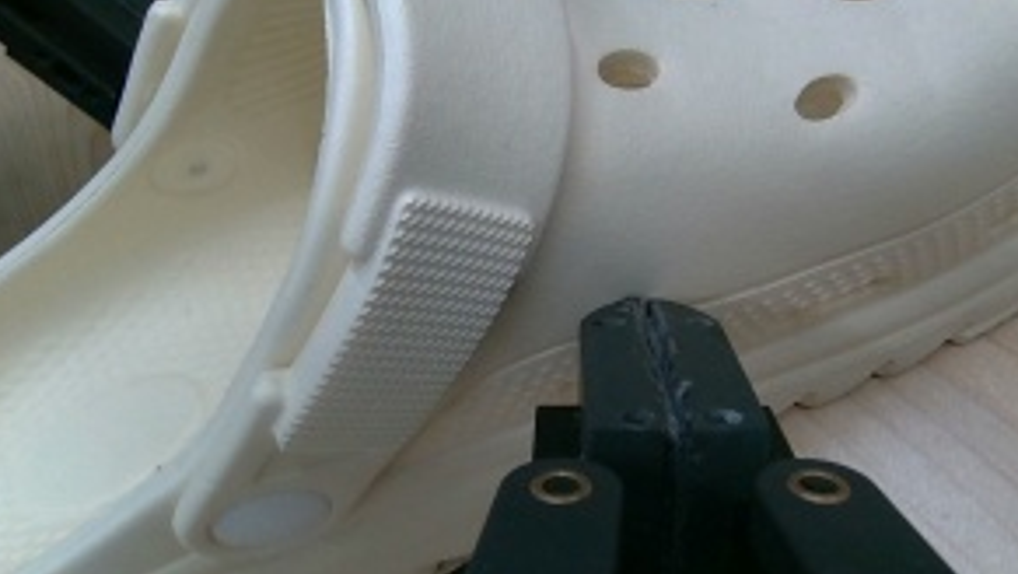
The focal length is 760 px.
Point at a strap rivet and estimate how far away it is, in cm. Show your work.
Pixel: (271, 516)
Endpoints: (218, 518), (330, 518)
Span in pixels = 330 - 218 = 112 px
Actual span ≈ 1.3 cm
Depth = focal length · actual span / span in pixels = 760 · 1.3 / 112 = 8.8 cm
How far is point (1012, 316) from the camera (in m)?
0.14
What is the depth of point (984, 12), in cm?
9.7
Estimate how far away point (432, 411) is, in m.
0.10
